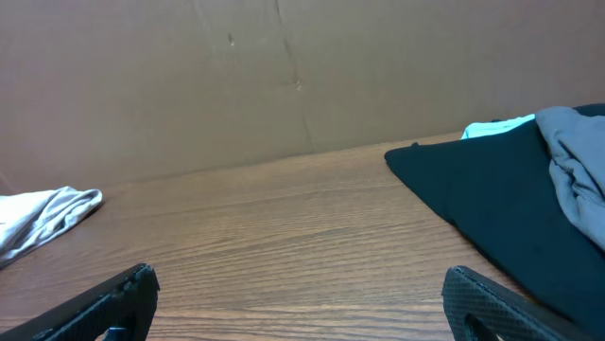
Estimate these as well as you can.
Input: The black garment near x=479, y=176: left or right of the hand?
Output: right
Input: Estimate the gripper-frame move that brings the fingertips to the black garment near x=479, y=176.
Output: 24.1 centimeters to the right / 10.9 centimeters down / 30.0 centimeters forward
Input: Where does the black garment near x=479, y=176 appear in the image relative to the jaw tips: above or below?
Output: above
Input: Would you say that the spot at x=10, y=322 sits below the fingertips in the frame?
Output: yes
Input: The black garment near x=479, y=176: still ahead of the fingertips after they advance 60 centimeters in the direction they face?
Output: no
